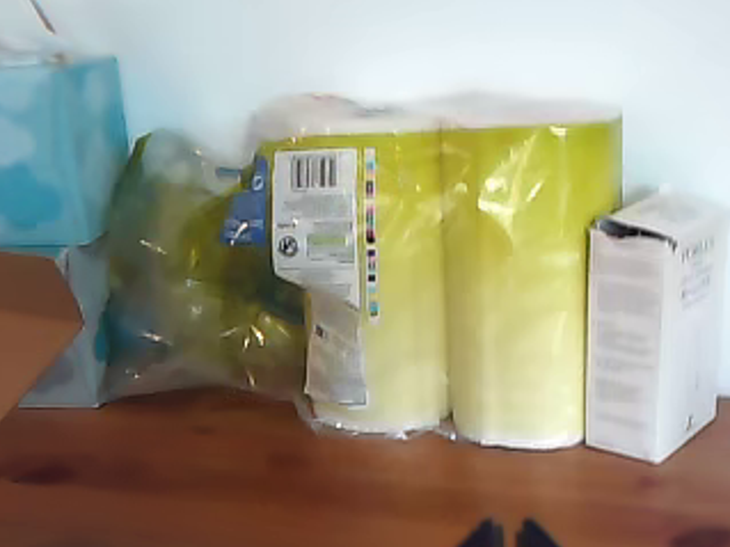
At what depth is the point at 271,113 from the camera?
77.0 centimetres

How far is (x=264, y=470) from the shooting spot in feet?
2.18

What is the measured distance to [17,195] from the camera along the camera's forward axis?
2.471ft

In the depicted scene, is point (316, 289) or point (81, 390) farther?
point (81, 390)

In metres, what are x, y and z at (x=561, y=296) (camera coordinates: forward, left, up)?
(0.638, -0.123, -0.014)

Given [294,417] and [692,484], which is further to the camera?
[294,417]

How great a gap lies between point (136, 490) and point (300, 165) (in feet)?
0.73

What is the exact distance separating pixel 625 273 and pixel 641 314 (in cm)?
2.7

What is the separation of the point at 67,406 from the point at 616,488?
416mm

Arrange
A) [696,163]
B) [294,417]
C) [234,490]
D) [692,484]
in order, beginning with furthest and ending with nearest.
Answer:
1. [294,417]
2. [696,163]
3. [234,490]
4. [692,484]

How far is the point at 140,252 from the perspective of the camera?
30.48 inches

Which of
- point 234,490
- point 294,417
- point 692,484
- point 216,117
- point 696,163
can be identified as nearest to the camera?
point 692,484

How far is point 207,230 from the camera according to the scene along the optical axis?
74.3cm

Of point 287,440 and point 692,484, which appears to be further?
point 287,440

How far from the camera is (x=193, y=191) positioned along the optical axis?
76.7 cm

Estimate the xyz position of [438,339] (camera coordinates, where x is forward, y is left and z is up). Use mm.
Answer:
(688, -48, -44)

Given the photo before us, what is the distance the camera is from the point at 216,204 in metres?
0.74

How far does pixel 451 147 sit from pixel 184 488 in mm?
265

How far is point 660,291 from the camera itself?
0.60 metres

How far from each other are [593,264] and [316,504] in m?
0.22

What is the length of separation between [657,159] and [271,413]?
0.33 m

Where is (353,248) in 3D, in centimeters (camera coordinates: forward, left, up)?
(64.7, 0.7, 1.5)

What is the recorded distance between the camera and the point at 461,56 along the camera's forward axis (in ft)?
2.39
